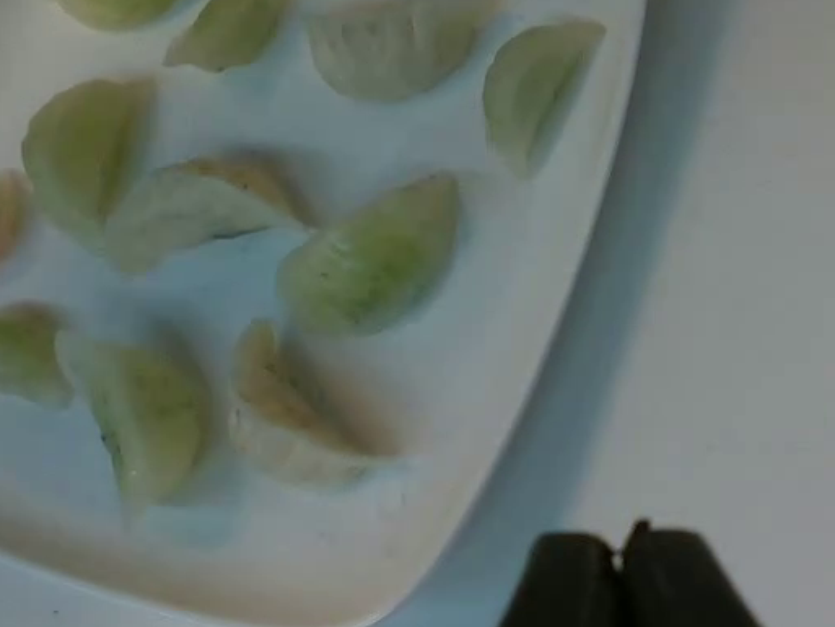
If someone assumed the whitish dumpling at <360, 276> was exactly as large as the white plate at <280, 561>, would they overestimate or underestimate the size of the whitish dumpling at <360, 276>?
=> overestimate
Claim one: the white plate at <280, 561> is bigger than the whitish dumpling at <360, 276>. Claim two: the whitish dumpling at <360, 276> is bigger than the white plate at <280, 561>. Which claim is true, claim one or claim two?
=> claim one
